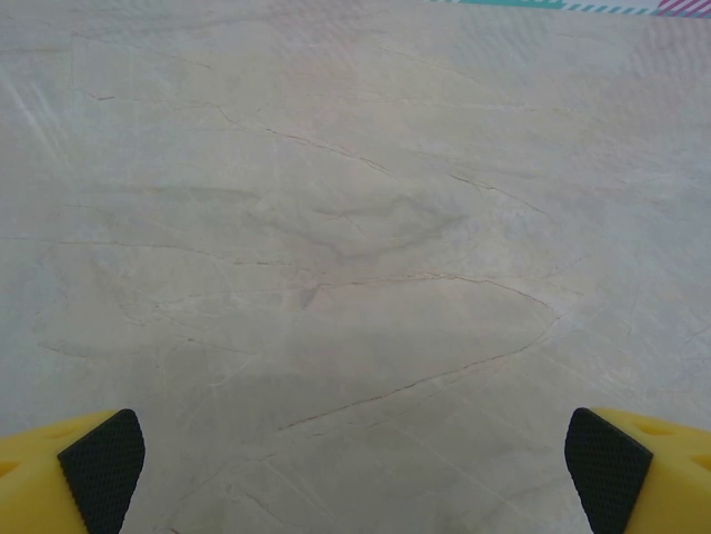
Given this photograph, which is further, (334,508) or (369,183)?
(369,183)

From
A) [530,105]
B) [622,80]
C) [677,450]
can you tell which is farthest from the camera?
[622,80]

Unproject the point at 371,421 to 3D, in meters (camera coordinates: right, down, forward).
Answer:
(0.008, 0.052, 0.148)

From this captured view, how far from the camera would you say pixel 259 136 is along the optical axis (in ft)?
0.765

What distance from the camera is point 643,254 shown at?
20.1 cm

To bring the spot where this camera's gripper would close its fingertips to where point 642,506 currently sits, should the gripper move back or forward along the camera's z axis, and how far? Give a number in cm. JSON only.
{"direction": "back", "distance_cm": 2.2}

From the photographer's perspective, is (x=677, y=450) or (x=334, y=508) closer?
(x=677, y=450)

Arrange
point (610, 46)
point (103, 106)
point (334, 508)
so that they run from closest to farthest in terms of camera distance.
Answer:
point (334, 508)
point (103, 106)
point (610, 46)

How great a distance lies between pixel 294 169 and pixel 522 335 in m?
0.131

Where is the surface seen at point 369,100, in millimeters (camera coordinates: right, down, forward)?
(12, -100, 258)

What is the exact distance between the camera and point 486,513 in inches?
5.25

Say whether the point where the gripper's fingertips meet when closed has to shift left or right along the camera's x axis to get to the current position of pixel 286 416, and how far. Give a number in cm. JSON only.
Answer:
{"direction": "left", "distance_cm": 2.2}

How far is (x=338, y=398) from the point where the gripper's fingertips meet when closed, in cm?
6.0

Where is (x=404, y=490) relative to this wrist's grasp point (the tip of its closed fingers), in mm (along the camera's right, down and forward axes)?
(17, 34, 43)

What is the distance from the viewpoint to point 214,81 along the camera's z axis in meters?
0.258

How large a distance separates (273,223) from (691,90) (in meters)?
0.297

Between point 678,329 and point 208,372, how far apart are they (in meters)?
0.187

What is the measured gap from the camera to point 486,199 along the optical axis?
0.215 metres

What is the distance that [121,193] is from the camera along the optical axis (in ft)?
0.666

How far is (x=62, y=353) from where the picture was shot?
0.509 feet

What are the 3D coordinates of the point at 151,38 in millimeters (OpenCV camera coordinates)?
(-129, -150, 281)

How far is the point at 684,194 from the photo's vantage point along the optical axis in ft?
0.747

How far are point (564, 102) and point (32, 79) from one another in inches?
12.49

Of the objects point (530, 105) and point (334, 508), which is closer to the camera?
point (334, 508)

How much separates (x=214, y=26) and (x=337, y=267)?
0.718 ft

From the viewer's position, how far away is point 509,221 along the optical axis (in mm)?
208

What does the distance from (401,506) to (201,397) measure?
74mm
